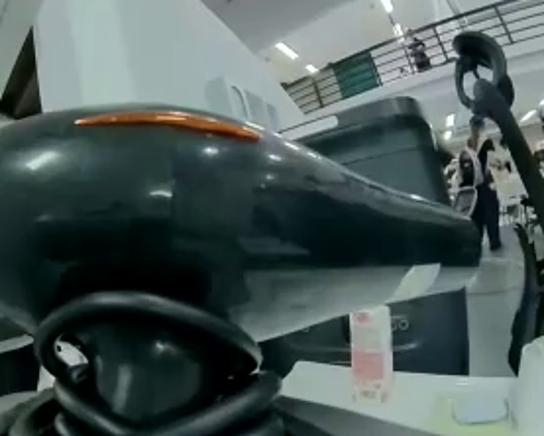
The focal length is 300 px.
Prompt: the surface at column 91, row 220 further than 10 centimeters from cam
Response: nope

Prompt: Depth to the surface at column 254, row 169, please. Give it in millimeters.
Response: 78 millimeters

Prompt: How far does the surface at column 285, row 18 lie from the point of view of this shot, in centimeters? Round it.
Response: 518 centimeters

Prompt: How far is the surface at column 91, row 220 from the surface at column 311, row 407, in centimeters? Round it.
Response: 8 centimeters

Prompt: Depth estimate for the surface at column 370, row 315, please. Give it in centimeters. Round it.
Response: 49 centimeters

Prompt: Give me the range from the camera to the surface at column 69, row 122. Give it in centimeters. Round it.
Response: 6 centimeters

